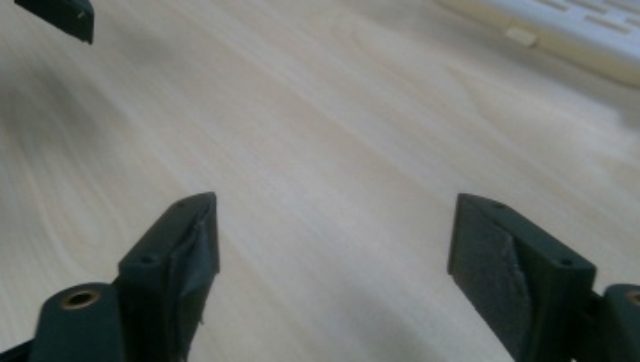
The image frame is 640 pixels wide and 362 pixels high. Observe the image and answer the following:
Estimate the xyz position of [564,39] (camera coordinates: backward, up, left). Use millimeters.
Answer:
(-207, 73, -126)

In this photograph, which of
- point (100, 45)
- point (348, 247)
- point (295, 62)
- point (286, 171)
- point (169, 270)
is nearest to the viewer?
point (169, 270)

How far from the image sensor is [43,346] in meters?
0.05

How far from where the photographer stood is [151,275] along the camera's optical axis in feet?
0.21

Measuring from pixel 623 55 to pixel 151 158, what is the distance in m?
0.24

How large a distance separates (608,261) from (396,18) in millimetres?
175

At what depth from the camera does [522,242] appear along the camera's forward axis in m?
0.07

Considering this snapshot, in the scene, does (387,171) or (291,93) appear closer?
(387,171)

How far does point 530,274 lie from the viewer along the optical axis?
0.234ft

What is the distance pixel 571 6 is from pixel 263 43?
17.5 cm

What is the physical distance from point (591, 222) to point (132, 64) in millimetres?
267

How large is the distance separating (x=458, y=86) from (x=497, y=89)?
0.02 meters

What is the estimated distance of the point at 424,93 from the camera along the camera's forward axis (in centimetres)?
21.0

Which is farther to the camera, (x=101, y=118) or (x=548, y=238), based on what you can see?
(x=101, y=118)

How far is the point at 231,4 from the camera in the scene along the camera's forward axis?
0.28 metres

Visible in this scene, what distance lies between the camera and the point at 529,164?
179 mm

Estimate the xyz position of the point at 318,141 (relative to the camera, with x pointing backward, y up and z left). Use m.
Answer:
(-0.199, 0.020, 0.001)

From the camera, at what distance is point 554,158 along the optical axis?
0.18 meters

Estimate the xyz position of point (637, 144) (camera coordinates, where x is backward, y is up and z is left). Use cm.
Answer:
(-18.0, 1.6, -14.2)

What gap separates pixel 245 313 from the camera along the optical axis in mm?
153

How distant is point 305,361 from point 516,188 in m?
0.12

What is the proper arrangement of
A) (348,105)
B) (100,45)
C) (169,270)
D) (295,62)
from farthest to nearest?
(100,45)
(295,62)
(348,105)
(169,270)
